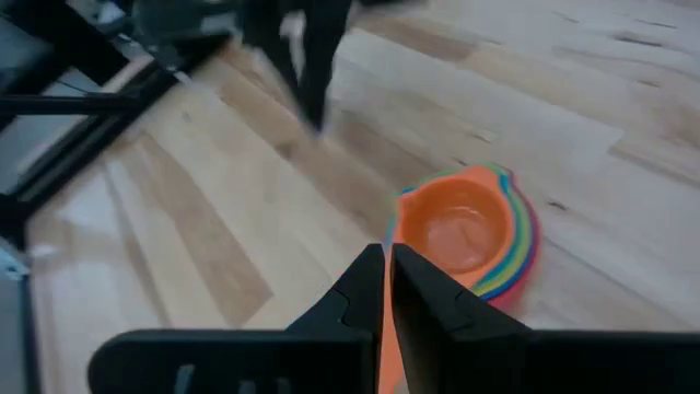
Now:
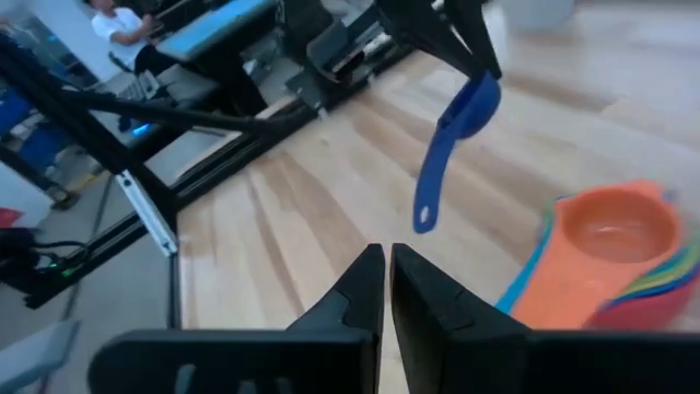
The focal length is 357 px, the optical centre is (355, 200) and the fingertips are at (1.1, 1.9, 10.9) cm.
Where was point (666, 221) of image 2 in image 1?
[501, 215]
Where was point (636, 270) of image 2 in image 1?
[469, 280]
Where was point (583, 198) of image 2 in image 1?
[425, 192]
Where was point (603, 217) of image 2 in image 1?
[445, 209]
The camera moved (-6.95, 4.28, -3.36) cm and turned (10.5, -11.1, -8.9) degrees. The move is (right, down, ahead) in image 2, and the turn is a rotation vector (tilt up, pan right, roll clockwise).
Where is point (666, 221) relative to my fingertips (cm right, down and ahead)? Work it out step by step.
Same point in image 1: (501, 215)
Lens distortion: small
Corrected for the turn = (501, 215) rotated by (-10.5, 11.1, 8.9) degrees = (586, 319)
Shift in y = 319 - 221 = 98 px
Pixels from centre = 319 - 200 = 119 px
Depth = (focal length * move down - pixels from centre * move ahead) / shift = (357 * 4.28 - 119 * (-3.36)) / 98 = (1527.96 - (-399.84)) / 98 = 1927.8 / 98 = 19.7 cm
Right of the camera: about 17.4 cm
Down from the camera: about 1.2 cm
From the fingertips = (right, down, depth) - fingertips = (17.4, 1.2, 19.7) - (1.1, 1.9, 10.9) = (16.3, -0.7, 8.8) cm
Between the fingers? no
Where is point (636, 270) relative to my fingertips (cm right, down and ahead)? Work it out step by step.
Same point in image 1: (469, 280)
Lens distortion: small
Corrected for the turn = (469, 280) rotated by (-10.5, 11.1, 8.9) degrees = (540, 389)
Shift in y = 389 - 270 = 119 px
Pixels from centre = 389 - 200 = 189 px
Depth = (focal length * move down - pixels from centre * move ahead) / shift = (357 * 4.28 - 189 * (-3.36)) / 119 = (1527.96 - (-635.04)) / 119 = 2163 / 119 = 18.2 cm
Right of the camera: about 14.5 cm
Down from the camera: about 3.6 cm
From the fingertips = (right, down, depth) - fingertips = (14.5, 3.6, 18.2) - (1.1, 1.9, 10.9) = (13.4, 1.7, 7.3) cm
Between the fingers? no
